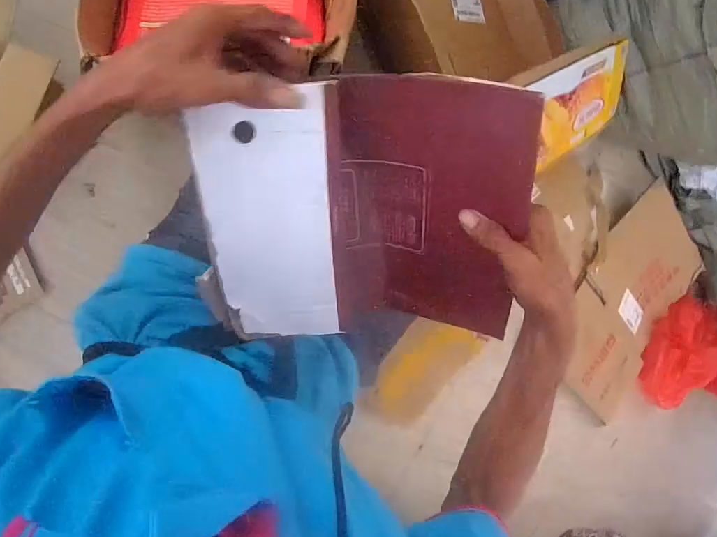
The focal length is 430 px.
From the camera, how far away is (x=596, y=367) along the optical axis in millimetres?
972

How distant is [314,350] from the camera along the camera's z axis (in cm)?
48.9

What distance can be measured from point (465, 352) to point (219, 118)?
0.63 metres

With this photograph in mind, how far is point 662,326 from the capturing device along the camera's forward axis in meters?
1.00

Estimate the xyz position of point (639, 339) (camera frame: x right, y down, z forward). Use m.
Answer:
(0.786, 0.196, 1.002)

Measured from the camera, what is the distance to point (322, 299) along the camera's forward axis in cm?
40.2

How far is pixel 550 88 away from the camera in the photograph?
56.6 cm

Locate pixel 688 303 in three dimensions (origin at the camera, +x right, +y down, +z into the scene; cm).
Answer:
(97.1, 10.0, 98.7)

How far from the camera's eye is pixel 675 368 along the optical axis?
1.01 metres

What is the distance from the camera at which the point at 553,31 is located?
0.67 meters

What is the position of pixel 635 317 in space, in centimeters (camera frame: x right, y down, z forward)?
(76.3, 13.2, 100.0)

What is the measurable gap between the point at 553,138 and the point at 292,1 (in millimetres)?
491

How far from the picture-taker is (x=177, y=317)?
39.3 centimetres

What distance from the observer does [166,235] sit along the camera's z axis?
0.46m

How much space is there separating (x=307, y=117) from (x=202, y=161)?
0.09 meters
